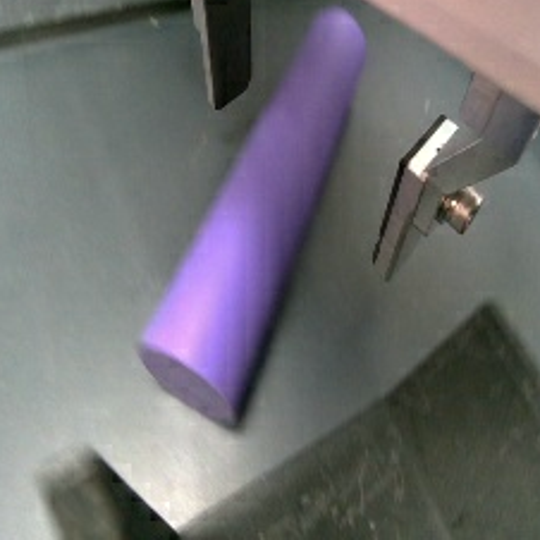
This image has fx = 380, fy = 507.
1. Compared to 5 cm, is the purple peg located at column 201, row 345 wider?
nope
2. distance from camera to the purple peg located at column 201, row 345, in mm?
Close to 106 mm.
